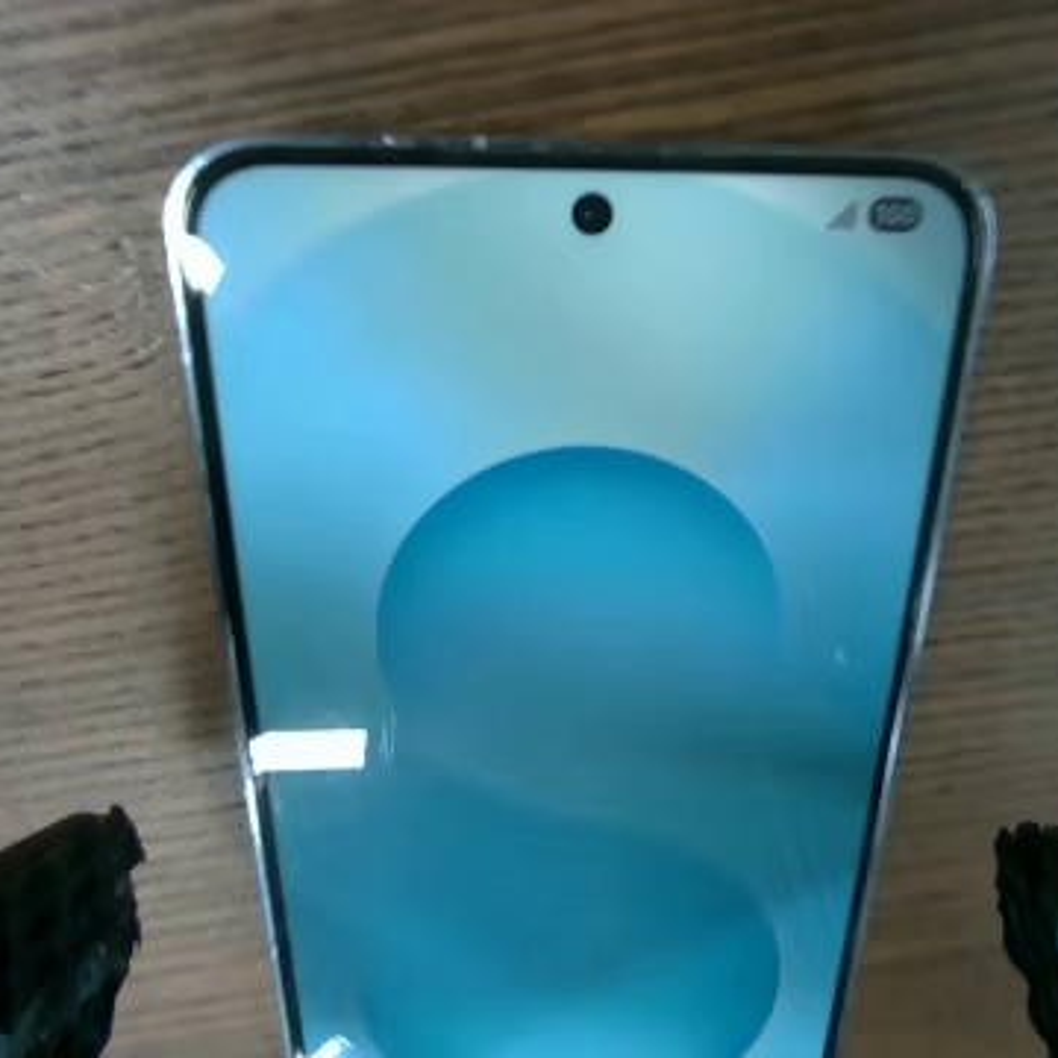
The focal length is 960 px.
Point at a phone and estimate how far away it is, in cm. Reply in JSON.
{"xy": [580, 365], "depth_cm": 8.7}
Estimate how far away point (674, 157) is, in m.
0.09
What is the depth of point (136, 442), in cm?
9.5
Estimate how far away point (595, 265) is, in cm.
8.4
